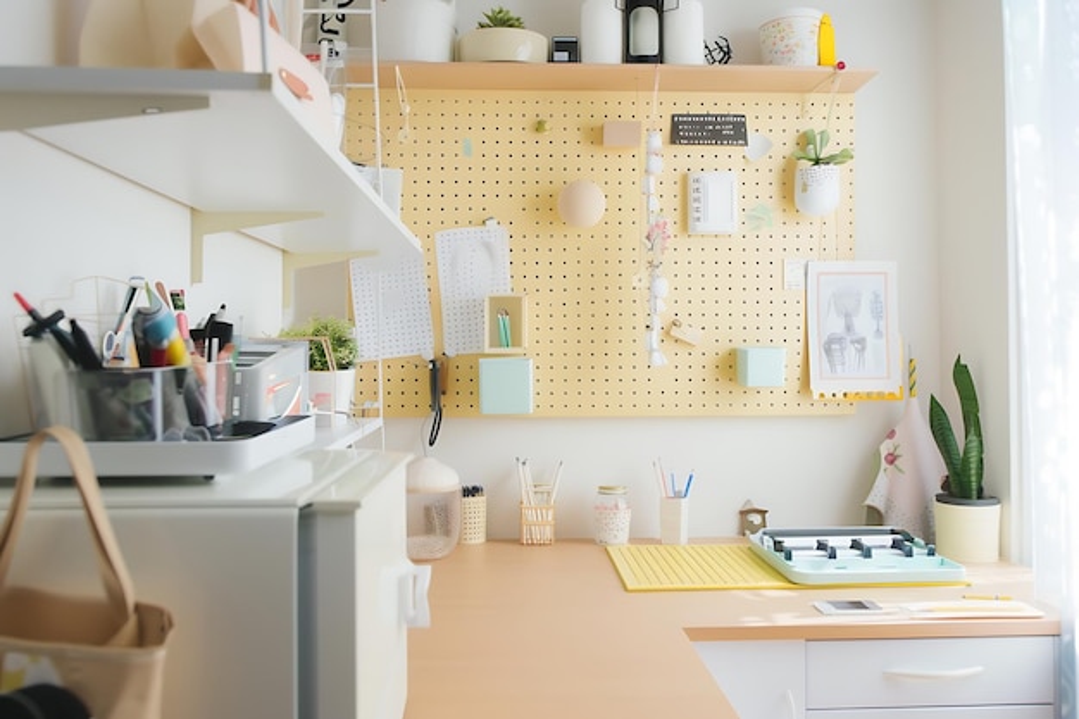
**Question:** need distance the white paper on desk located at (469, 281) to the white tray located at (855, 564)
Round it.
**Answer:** Around 3 feet

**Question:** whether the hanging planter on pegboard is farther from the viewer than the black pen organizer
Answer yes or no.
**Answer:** Yes

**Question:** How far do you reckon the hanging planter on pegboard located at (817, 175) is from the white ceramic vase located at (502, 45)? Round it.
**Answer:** Around 2 feet

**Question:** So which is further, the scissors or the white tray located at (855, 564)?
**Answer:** The white tray

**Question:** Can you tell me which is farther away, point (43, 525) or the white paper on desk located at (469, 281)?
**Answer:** The white paper on desk located at (469, 281)

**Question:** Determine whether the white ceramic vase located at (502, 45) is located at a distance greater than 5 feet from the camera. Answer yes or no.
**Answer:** Yes

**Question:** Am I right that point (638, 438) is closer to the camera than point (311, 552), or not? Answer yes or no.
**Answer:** No

